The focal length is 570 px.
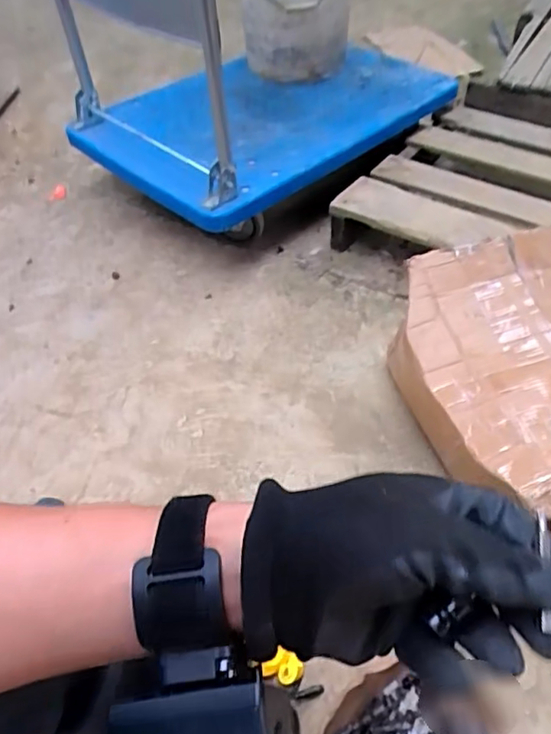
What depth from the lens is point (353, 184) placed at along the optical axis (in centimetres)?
122.6

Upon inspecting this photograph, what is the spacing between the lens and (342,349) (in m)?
1.070

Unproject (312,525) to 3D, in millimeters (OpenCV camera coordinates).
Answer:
(15, 65, 234)

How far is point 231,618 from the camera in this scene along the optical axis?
231 millimetres

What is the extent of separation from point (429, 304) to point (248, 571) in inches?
26.67

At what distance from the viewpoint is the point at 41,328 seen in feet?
3.805

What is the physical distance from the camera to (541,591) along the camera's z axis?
0.223 meters

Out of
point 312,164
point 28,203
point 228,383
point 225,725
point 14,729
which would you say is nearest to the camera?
point 225,725

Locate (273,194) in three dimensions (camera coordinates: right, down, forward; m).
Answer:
(-0.004, -0.346, 1.136)

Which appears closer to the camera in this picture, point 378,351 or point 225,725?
point 225,725

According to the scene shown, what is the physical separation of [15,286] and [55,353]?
0.827ft

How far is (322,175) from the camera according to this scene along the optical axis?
1.198 metres

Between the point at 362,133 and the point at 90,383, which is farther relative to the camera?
the point at 362,133

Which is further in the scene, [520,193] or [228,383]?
[520,193]

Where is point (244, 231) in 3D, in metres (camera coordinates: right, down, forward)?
(-0.068, -0.301, 1.258)

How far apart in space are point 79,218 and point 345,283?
70.4 cm

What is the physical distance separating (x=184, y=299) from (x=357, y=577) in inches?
39.87

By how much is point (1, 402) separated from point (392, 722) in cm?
79.0

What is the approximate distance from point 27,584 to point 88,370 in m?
0.894

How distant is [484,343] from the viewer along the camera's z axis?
0.800 m

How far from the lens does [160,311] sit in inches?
46.30

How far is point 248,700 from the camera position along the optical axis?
221mm

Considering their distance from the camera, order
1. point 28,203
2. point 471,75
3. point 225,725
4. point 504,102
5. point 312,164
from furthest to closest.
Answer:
point 471,75 > point 504,102 > point 28,203 > point 312,164 > point 225,725
